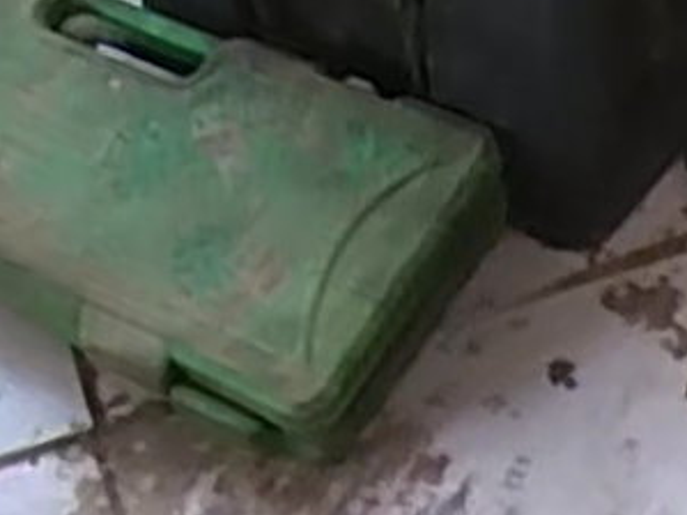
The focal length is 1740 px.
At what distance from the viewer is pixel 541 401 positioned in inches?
36.50

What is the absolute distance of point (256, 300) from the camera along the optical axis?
89.3 cm

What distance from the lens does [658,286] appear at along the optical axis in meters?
0.958

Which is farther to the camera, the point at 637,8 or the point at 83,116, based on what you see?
the point at 83,116

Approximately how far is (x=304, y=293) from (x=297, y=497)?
0.346 ft

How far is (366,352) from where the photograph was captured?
0.888 m

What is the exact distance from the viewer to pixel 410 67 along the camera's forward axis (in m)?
0.948

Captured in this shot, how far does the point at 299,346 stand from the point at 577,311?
0.169 m

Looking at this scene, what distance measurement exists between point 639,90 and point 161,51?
0.907 feet

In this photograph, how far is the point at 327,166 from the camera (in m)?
0.908

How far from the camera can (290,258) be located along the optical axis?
0.899 meters

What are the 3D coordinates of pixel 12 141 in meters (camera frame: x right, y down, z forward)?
(-0.181, -0.064, 0.955)

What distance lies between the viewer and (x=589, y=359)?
0.937m

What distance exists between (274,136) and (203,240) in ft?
0.219

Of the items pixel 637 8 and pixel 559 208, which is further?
pixel 559 208

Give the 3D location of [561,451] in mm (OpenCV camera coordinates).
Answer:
(114, 101, 903)

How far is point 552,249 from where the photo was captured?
0.966m

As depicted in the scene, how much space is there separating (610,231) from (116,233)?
0.902ft

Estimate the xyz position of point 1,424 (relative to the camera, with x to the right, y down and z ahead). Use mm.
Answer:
(-186, 90, 945)

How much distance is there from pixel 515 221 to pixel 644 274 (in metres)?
0.077
